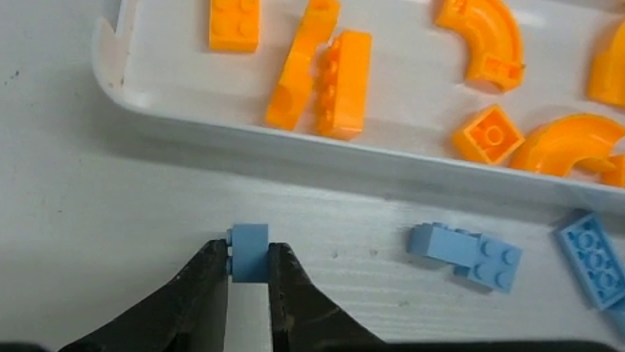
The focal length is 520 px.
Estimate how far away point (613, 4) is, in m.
0.19
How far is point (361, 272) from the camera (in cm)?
17.7
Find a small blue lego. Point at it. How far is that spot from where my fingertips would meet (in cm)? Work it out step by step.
Where the fingertips would meet: pixel (255, 253), depth ≈ 14.9 cm
Small blue lego: pixel (600, 272), depth ≈ 18.6 cm
Forward = object depth - fingertip depth = 18.6 - 14.9 = 3.7 cm
Right of the fingertips ≈ 12.2 cm
Down from the fingertips ≈ 1.1 cm
Distance = √(forward² + right² + down²) = √(3.7² + 12.2² + 1.1²) = 12.8 cm
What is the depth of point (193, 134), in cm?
15.3
